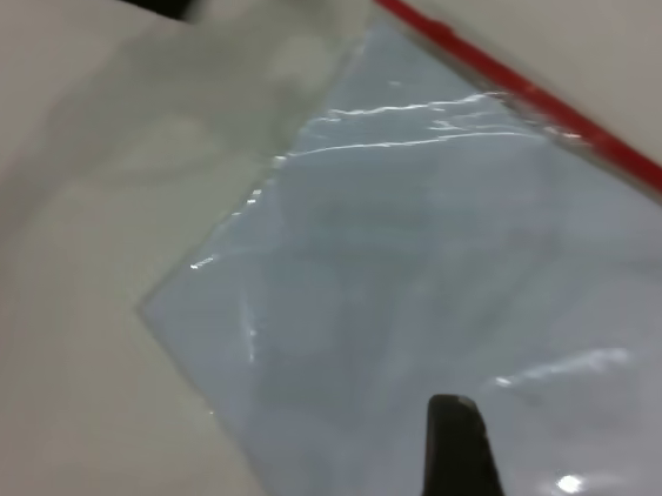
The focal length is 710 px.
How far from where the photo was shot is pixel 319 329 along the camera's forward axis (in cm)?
35.8

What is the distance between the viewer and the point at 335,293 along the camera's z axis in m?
0.36

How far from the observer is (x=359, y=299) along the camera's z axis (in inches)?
14.02

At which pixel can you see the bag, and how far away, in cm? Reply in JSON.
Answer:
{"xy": [479, 279], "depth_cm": 33.4}

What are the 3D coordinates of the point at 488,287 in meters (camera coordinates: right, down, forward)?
(0.073, 0.018, 0.331)

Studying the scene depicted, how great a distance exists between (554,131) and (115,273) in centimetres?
25.9

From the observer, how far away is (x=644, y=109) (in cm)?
33.0

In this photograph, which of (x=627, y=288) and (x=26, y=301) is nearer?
(x=627, y=288)

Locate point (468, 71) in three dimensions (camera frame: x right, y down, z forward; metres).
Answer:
(0.070, -0.091, 0.369)

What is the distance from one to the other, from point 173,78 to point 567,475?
32.7 cm

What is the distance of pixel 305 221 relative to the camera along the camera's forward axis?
0.39 m

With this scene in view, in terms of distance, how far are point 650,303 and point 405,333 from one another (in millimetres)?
106

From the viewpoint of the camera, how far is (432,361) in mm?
329

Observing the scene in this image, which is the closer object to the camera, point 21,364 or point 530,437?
point 530,437

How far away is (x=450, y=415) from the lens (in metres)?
0.12

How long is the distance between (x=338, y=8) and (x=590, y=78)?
0.16m

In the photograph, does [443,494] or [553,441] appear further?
[553,441]

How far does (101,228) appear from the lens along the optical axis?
1.455 feet
